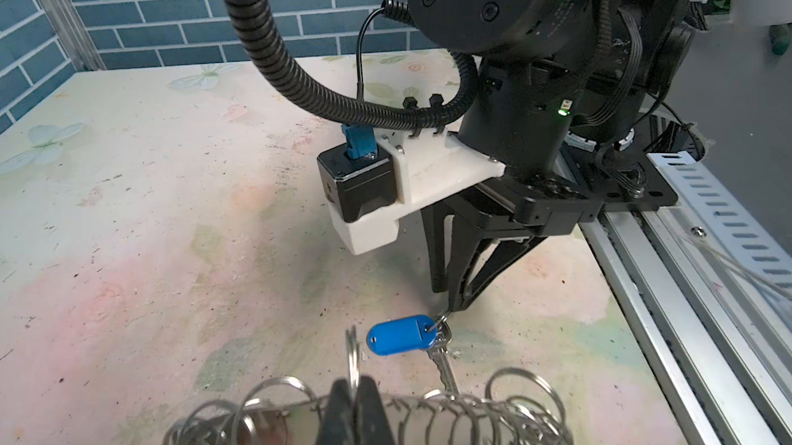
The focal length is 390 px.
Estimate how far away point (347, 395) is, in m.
0.09
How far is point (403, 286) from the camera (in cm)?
30.6
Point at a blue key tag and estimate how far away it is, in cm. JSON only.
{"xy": [409, 334], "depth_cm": 26.0}
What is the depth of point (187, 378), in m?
0.27
